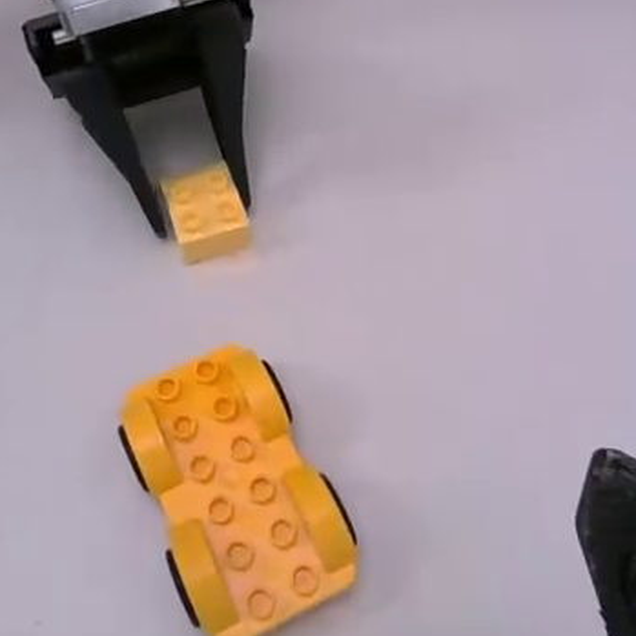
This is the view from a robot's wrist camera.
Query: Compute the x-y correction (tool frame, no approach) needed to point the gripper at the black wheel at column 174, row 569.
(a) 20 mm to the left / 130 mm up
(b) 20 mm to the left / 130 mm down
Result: b
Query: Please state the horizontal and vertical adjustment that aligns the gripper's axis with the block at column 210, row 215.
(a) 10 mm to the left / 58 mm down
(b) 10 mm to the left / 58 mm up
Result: a
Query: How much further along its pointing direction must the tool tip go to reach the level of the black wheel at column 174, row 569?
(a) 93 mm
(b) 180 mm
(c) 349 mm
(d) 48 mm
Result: a
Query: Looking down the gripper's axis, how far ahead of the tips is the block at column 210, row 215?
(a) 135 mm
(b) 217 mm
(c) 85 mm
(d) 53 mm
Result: b
